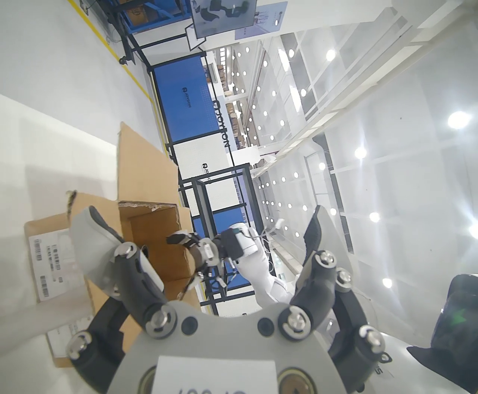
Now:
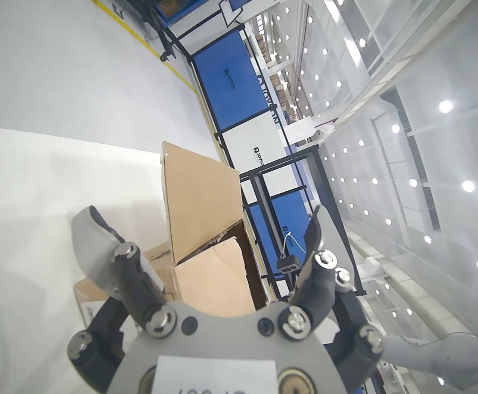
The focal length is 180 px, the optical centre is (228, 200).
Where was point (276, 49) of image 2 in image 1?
[234, 81]
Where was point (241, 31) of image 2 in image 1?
[202, 57]
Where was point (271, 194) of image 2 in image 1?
[213, 208]
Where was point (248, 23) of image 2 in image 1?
[211, 52]
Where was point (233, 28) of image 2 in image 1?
[195, 52]
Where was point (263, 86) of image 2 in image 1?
[217, 111]
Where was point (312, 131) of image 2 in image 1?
[257, 158]
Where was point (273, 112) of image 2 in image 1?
[225, 136]
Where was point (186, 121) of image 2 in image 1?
[138, 125]
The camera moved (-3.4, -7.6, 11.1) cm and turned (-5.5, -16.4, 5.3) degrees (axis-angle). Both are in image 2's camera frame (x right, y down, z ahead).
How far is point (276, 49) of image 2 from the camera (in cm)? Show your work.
In image 1: (234, 81)
Lens distortion: too large to triangulate
Depth: about 483.0 cm
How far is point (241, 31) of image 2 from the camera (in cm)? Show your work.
In image 1: (202, 57)
Lens distortion: too large to triangulate
Depth: about 284.5 cm
